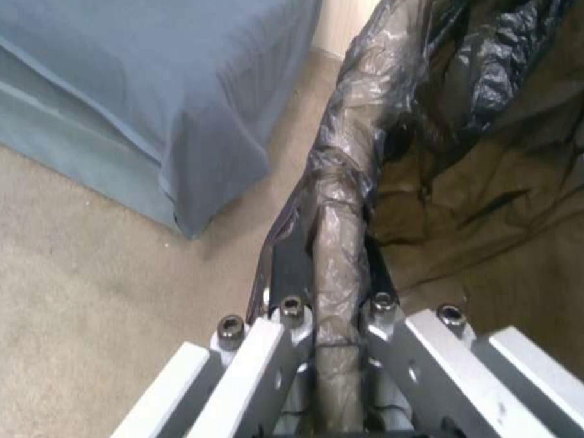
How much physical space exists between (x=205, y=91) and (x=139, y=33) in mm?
121

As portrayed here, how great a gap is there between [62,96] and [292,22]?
1.464 feet

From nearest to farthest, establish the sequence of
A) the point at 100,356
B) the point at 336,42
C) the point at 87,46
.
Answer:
1. the point at 87,46
2. the point at 100,356
3. the point at 336,42

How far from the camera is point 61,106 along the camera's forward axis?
474 mm

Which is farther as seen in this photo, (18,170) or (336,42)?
(336,42)

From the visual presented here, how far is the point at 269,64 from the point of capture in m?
0.597

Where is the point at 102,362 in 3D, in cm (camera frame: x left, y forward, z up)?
(31.2, 51.2, -17.7)

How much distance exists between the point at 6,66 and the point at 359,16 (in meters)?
0.948

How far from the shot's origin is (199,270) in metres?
0.626

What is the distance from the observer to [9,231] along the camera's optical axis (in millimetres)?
602

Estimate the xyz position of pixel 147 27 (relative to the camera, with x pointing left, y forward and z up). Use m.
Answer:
(0.211, 0.458, 0.210)

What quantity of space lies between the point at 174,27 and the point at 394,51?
0.435m

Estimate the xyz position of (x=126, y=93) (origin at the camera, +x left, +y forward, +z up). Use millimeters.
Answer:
(216, 409, 123)

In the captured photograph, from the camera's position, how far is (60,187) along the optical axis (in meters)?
0.672

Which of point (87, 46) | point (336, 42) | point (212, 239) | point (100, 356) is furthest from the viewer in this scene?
point (336, 42)

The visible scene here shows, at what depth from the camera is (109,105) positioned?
420mm

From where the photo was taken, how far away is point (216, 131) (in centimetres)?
45.3

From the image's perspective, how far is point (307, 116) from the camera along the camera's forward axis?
948mm

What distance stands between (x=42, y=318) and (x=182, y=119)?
38.3 centimetres

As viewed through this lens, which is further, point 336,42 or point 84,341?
point 336,42

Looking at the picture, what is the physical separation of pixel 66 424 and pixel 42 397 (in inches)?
2.13

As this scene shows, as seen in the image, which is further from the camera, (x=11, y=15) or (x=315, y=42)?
(x=315, y=42)

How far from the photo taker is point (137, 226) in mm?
656
